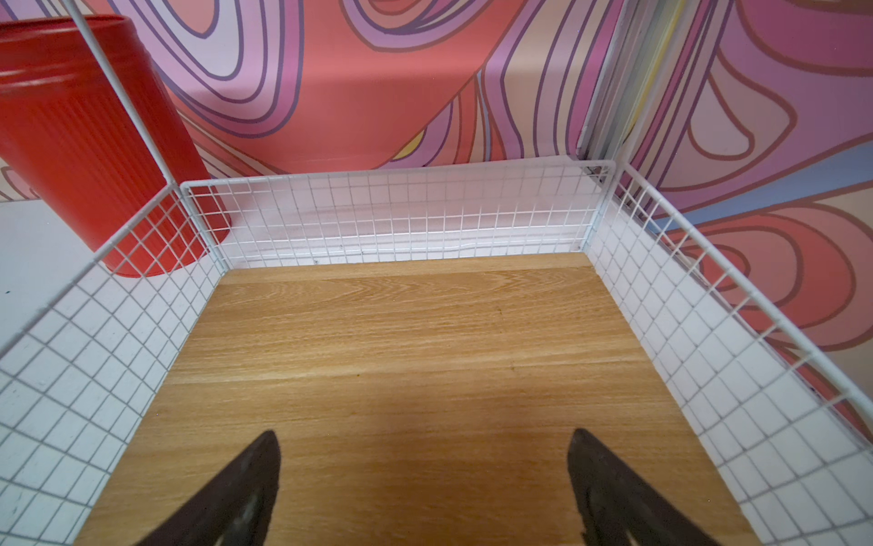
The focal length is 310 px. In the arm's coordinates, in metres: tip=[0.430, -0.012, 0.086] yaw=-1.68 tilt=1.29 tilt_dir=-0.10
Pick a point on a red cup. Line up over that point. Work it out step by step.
Red cup: pixel (71, 143)
Going straight down, the gripper lands at: (419, 503)
Error right in the picture ≈ -0.212 m
Error up in the picture ≈ 0.158 m
Picture right, in the arm's axes = (cos(yaw), sin(yaw)) = (cos(-1.68), sin(-1.68)) = (-0.109, -0.994)
Picture up, in the arm's axes = (-sin(yaw), cos(yaw)) = (0.994, -0.109)
Move = error right · picture right + error up · picture up = -0.212 · (-0.109, -0.994) + 0.158 · (0.994, -0.109) = (0.180, 0.194) m
New position = tip + move = (0.430, -0.012) + (0.180, 0.194) = (0.610, 0.182) m
Distance to move = √(0.180² + 0.194²) = 0.265 m
Lined up before the move (within 0.02 m)? 0.265 ≥ 0.02, so no
